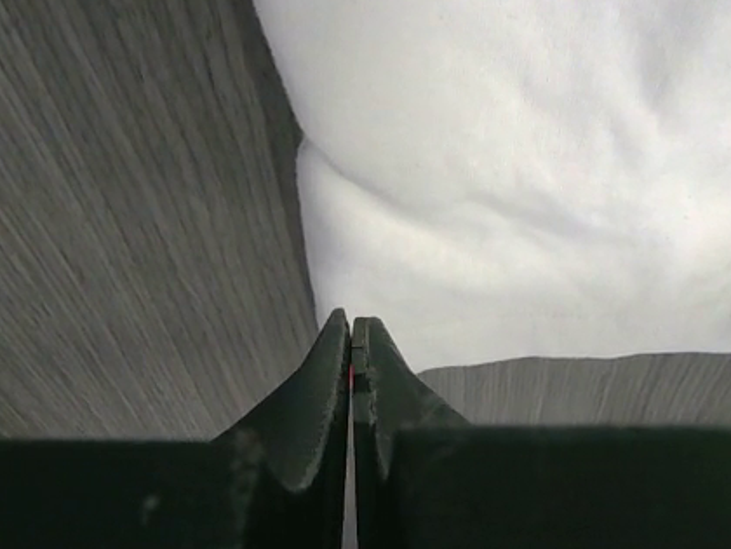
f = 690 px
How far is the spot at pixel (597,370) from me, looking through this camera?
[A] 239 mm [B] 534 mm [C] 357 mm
[A]
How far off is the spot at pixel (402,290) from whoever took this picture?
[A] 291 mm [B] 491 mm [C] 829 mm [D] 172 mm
[D]
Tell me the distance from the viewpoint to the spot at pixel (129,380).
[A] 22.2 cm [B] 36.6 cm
[A]
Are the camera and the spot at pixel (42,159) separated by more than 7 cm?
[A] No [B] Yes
[B]
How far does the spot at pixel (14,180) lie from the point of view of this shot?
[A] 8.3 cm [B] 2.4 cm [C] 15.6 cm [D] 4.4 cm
[C]
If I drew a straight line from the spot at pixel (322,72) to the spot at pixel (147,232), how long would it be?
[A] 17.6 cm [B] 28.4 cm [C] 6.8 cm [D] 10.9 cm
[C]
